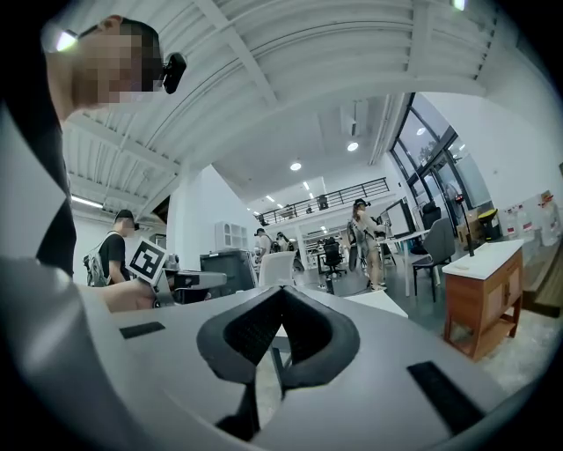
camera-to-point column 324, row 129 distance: 15 feet
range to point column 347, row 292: 7 feet
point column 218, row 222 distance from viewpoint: 10 feet
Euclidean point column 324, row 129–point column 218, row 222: 17 feet
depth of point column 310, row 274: 15 feet
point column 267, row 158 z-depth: 18 feet
